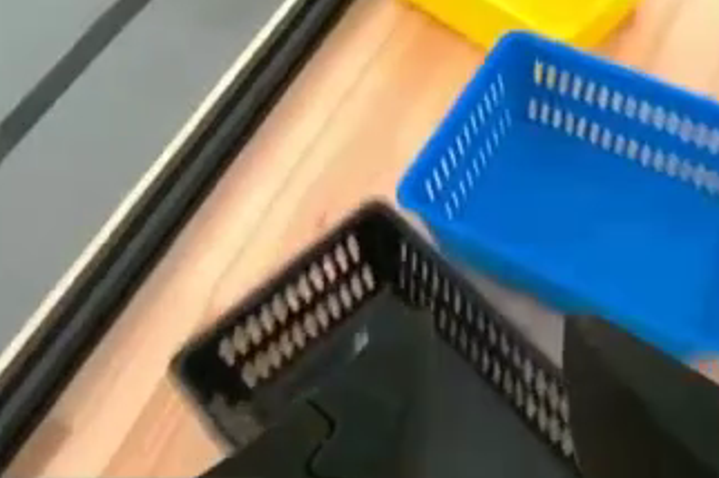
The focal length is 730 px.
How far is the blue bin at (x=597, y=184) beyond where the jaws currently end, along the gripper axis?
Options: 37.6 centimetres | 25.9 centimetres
25.9 centimetres
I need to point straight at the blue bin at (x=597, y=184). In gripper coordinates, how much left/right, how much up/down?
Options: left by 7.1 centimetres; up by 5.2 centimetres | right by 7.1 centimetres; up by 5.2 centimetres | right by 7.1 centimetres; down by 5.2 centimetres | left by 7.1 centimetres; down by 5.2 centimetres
right by 7.1 centimetres; down by 5.2 centimetres
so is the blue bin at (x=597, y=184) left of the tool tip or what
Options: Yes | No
No
